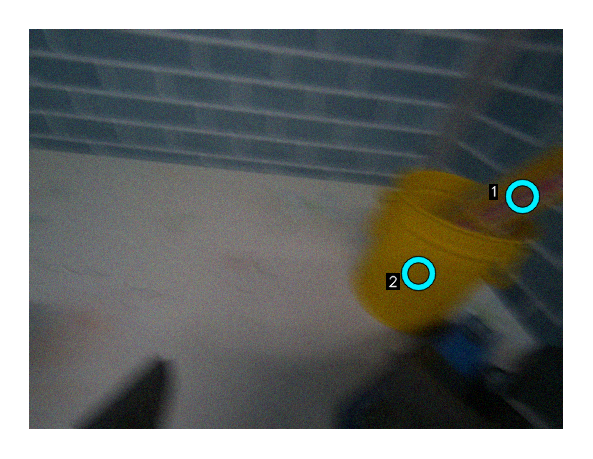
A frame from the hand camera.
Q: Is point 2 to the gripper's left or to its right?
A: Right, I think.
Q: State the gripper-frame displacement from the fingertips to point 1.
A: 7.0 in to the right, 1.5 in up and 3.6 in forward in the hand's frame.
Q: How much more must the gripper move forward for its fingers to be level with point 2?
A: 3.7 in along the approach axis.
